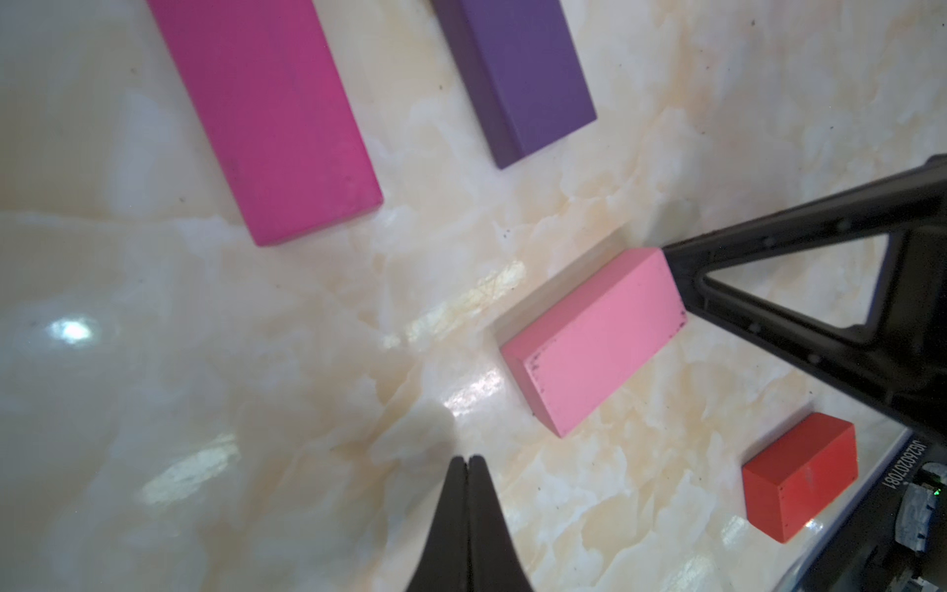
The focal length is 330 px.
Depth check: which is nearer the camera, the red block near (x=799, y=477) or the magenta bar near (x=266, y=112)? magenta bar
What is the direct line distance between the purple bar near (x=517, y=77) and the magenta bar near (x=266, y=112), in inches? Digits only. 2.3
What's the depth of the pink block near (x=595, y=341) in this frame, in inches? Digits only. 3.8
